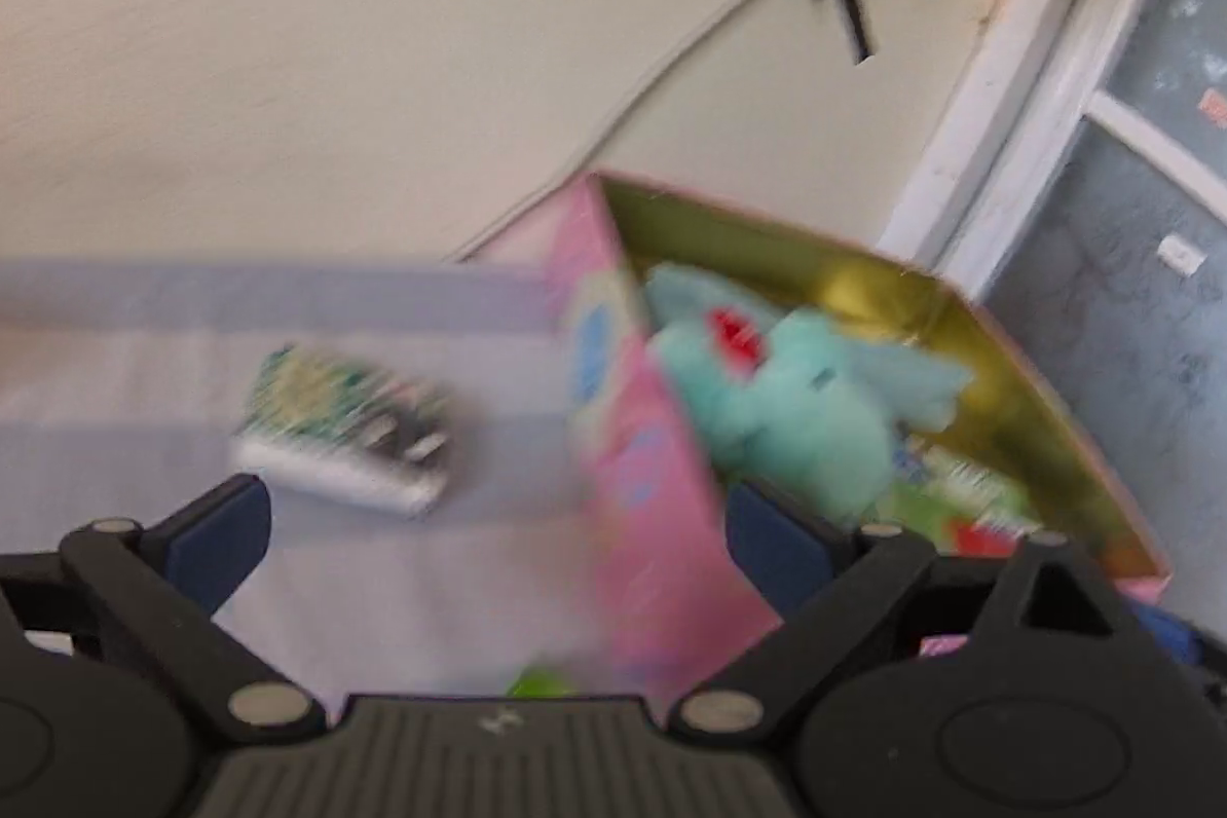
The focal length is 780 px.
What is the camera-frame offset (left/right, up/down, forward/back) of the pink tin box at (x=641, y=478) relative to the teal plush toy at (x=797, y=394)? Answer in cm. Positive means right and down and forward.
(-5.9, +3.2, +0.7)
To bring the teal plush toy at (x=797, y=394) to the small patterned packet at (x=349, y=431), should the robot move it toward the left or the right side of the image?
left
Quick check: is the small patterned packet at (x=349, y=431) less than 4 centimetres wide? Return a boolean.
False
